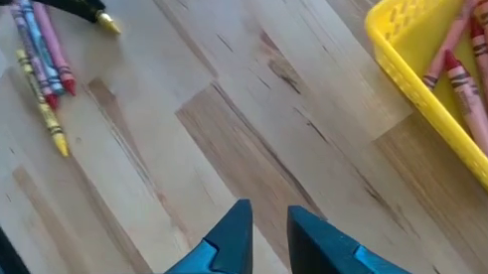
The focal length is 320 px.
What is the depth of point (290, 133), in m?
0.225
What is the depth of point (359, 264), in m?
0.066
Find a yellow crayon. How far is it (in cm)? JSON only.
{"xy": [56, 131], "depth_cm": 25.2}
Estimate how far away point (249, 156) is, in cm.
23.1
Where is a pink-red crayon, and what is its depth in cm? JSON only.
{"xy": [451, 41], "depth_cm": 19.5}
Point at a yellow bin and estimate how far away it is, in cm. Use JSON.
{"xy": [409, 18], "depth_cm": 19.0}
